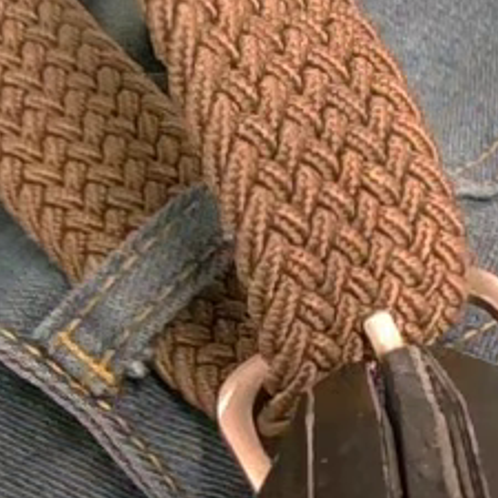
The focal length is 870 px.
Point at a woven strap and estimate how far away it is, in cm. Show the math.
Position in the image: (339, 209)
Opposite edges: (184, 116), (379, 44)
Size in the image = √((379 − 184)² + (116 − 44)²) = 208 px
Physical size ≈ 2.5 cm
Distance = focal length × physical size / size in the image = 870 × 2.5 / 208 = 10.5 cm
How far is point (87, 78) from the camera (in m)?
0.127
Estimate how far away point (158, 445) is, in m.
0.118
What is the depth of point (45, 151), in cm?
12.2
